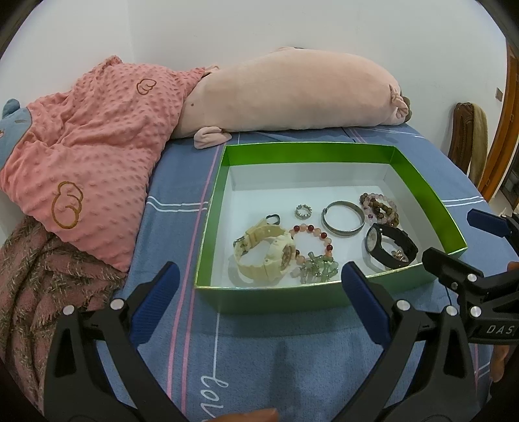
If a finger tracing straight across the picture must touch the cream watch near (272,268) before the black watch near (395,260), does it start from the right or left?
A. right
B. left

B

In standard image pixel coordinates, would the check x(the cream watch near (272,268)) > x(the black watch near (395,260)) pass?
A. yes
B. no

B

